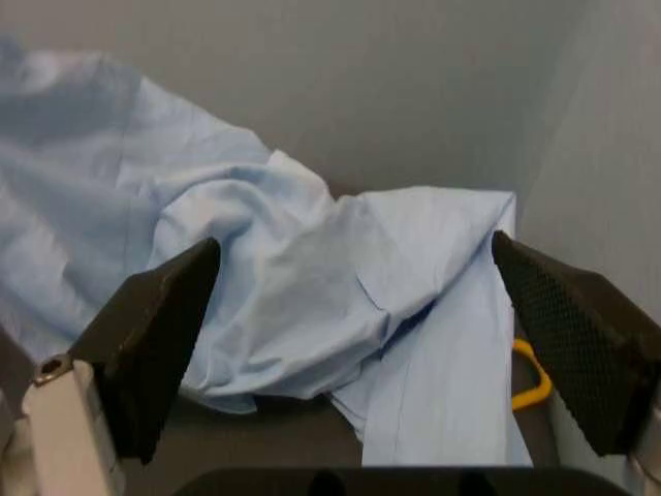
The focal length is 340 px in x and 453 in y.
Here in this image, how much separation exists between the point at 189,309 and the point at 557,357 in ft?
0.34

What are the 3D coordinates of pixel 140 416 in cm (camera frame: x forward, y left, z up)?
(7.7, 4.3, -2.9)

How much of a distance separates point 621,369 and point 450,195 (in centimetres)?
32.9

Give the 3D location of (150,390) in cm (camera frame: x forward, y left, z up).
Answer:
(8.0, 4.3, -2.5)

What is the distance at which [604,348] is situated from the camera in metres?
0.07

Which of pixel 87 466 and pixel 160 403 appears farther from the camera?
pixel 160 403

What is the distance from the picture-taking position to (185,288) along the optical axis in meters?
0.10

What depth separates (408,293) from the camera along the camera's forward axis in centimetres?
33.5

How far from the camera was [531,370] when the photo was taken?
1.283ft

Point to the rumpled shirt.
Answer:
[301, 279]

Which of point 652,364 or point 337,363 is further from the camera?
point 337,363

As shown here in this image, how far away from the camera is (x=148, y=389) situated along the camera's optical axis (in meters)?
0.08

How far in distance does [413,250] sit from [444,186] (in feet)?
0.84

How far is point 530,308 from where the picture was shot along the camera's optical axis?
100mm

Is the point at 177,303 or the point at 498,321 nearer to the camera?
the point at 177,303

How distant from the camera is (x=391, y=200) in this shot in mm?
380

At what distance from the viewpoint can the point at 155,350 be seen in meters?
0.08

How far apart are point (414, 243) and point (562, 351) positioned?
0.27 meters
